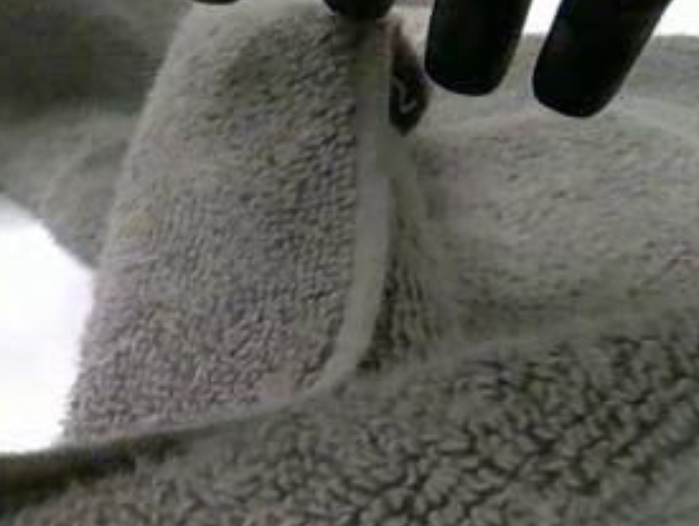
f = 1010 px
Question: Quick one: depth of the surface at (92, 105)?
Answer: 31.3 centimeters

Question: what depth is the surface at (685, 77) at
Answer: 32.7 centimeters

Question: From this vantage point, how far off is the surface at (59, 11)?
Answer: 32.0 centimeters

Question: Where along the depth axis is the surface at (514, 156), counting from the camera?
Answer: 28.2 centimeters

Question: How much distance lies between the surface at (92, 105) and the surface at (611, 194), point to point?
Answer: 15.6 centimeters

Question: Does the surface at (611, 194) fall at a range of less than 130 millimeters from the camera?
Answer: no

